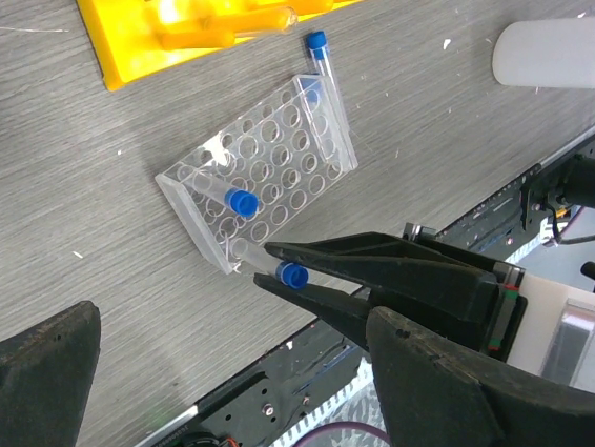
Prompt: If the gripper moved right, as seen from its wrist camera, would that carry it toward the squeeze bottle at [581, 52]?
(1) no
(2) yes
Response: (2)

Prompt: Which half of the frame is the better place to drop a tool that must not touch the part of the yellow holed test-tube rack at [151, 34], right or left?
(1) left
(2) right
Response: (2)

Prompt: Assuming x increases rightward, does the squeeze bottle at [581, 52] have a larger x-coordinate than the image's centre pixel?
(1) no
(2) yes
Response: (2)

